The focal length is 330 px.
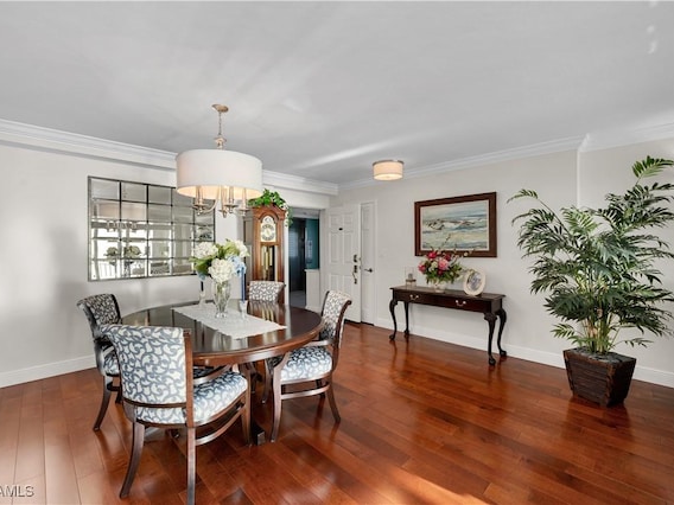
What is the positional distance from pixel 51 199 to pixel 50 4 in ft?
7.78

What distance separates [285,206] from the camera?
4.66m

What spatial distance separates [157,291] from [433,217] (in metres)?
3.62

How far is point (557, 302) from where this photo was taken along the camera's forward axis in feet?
9.42

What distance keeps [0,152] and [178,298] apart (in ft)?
6.98

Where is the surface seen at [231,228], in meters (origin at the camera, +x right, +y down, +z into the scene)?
(-1.42, -0.33, 4.45)

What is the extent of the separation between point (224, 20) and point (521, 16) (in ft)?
4.66

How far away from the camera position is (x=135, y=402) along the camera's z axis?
1.68 meters

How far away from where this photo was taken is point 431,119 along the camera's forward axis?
2871 mm

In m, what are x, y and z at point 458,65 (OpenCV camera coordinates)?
(0.74, -1.14, 2.03)

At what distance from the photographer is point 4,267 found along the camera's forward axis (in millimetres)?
2990

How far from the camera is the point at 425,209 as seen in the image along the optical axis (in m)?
4.66

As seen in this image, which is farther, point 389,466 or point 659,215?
point 659,215

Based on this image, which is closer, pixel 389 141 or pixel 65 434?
pixel 65 434

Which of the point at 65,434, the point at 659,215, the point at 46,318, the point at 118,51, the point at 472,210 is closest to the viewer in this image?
the point at 118,51

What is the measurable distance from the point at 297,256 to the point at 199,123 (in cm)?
622

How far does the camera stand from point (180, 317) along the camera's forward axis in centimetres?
253

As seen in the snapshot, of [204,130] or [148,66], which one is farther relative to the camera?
[204,130]

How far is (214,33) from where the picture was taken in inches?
66.5

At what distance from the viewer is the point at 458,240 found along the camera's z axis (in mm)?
4343

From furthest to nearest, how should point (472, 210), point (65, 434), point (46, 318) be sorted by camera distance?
1. point (472, 210)
2. point (46, 318)
3. point (65, 434)

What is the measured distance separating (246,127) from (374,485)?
2851mm

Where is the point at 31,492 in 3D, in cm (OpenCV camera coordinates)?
(-160, 126, 171)
